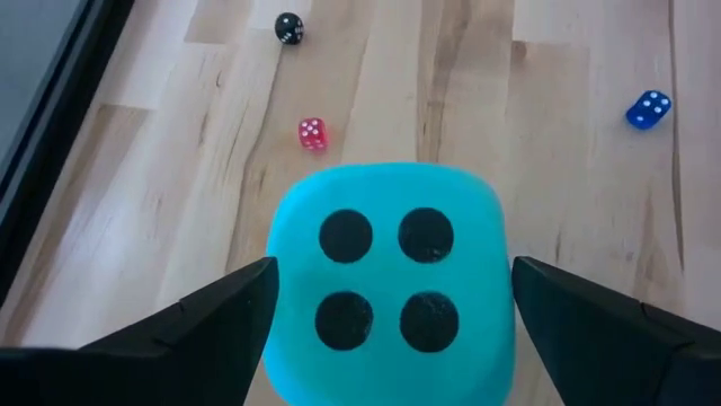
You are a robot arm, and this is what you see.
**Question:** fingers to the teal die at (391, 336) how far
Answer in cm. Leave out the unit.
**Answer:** 1.9

